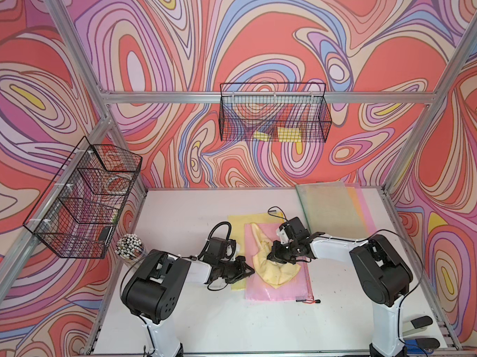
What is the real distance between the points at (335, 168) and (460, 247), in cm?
56.3
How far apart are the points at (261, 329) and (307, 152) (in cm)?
74.6
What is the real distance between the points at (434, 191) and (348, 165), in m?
0.36
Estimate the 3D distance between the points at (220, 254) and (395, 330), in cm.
51.2
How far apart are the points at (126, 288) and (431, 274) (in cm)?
104.3
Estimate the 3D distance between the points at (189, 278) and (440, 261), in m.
0.88
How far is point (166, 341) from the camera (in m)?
0.59
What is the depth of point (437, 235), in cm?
93.9
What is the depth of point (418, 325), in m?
0.79
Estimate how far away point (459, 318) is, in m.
0.85
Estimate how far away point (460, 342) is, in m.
0.84
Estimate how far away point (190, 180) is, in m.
1.23
